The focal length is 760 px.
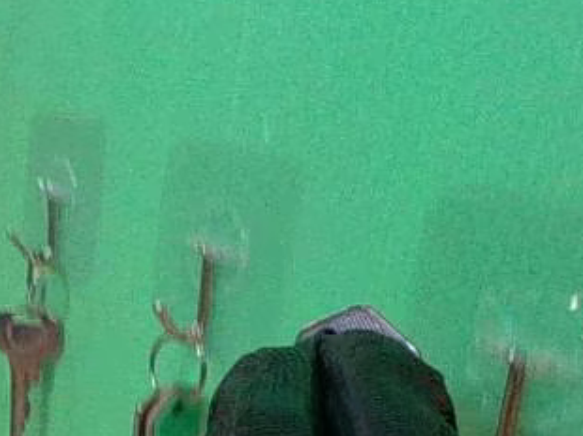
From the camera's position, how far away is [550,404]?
4.99 inches

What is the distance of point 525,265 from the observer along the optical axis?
0.13 meters

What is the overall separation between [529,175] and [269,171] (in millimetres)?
65

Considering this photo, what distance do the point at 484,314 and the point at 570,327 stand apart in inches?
0.62

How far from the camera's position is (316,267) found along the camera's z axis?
166 mm

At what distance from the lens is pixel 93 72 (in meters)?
0.24

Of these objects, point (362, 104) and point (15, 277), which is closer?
point (362, 104)

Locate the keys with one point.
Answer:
[354,326]

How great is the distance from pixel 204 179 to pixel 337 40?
52mm

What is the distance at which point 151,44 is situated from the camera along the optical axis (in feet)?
0.70

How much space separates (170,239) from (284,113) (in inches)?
2.08

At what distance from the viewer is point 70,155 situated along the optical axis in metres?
0.24

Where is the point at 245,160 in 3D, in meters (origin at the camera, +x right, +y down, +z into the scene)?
(-0.011, -0.013, 0.184)

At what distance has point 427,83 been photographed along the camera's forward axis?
14.7cm

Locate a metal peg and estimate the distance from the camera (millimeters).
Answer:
(508, 401), 131 millimeters

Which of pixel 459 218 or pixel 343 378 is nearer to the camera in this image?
pixel 343 378

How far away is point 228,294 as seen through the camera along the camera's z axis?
0.613 ft

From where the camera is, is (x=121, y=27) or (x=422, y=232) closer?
(x=422, y=232)

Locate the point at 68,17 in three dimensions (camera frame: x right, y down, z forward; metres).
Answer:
(-0.072, -0.064, 0.247)
